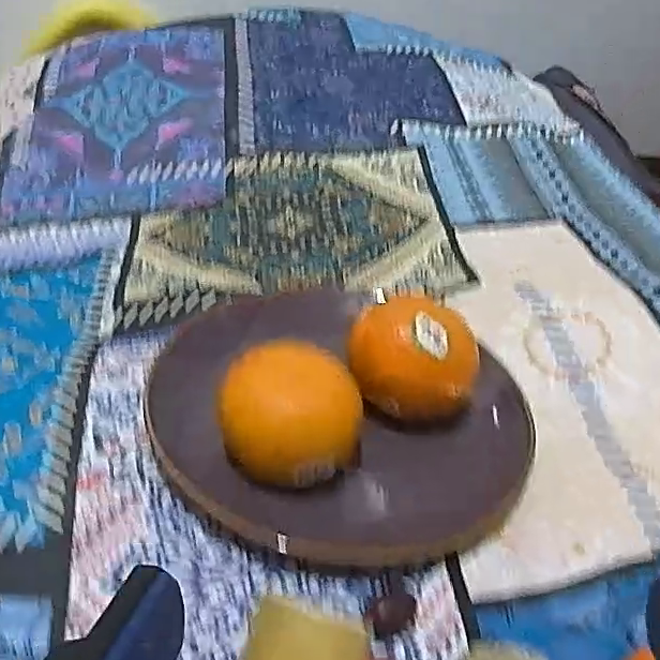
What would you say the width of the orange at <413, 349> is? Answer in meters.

0.063 meters

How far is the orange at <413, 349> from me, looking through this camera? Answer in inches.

12.2 inches

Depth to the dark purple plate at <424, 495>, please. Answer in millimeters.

303 millimeters

